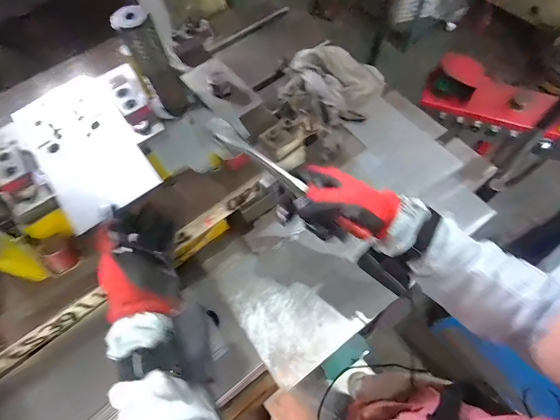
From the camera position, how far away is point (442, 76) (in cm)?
101.9

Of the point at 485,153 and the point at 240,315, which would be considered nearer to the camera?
the point at 240,315

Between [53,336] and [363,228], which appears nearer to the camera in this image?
[363,228]

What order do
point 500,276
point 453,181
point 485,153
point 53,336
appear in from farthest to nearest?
point 485,153, point 453,181, point 53,336, point 500,276

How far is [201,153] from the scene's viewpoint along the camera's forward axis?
1.202ft

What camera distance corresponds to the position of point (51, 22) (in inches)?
68.94

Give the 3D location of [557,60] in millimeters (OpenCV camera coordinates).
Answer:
(1749, -943, 2047)

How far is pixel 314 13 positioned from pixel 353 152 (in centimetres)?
228.5

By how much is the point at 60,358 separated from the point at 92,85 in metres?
0.420

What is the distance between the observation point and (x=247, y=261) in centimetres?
59.1

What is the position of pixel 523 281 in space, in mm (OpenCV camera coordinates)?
(253, 75, 338)

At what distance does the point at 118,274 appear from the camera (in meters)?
0.335

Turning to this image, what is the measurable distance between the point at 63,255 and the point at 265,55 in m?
0.688

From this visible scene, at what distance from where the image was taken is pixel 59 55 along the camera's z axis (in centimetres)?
184.6

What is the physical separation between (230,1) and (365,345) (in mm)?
1935

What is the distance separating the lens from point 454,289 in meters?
0.358

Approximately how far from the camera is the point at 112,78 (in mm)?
526

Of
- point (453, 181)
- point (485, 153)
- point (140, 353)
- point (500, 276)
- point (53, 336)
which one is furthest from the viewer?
point (485, 153)

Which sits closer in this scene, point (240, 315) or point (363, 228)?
point (363, 228)

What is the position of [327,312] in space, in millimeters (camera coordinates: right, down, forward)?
(81, 175, 556)

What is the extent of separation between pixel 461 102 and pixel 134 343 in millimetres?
1119

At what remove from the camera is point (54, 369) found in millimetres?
470

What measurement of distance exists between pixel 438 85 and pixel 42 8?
1975mm
